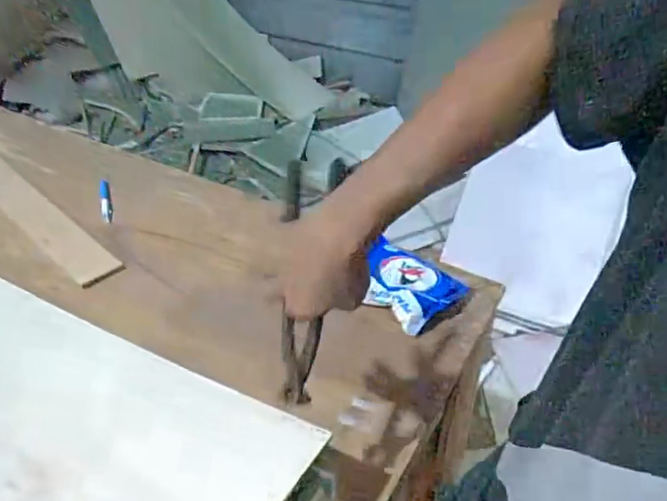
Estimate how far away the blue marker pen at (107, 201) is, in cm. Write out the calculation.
Edge pixels: (102, 179), (109, 223)
Physical size across the view: about 8.1 cm
Size in pixels = sqrt((109 - 102)^2 + (223 - 179)^2) = 45 px
Focal length: about 560 px
Distance = focal length * physical size / size in pixels = 560 * 8.1 / 45 = 100.8 cm
